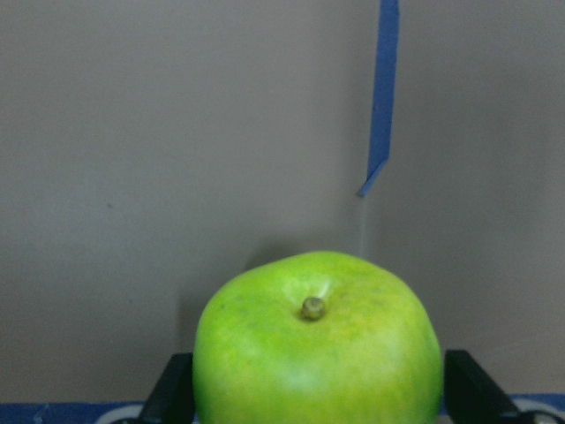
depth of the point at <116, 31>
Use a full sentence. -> The estimated depth of the point at <116, 31> from the camera is 6.6 in.
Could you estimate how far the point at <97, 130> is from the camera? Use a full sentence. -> The point at <97, 130> appears at a camera distance of 6.7 in.
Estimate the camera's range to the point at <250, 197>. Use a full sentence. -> The camera is separated from the point at <250, 197> by 7.1 in.
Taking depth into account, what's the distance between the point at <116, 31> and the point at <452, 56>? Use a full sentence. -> The estimated distance from the point at <452, 56> to the point at <116, 31> is 5.9 in.
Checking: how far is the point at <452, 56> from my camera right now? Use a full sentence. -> Measured from the camera, the point at <452, 56> is 7.5 in away.
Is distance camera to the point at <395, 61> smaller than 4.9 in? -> nope
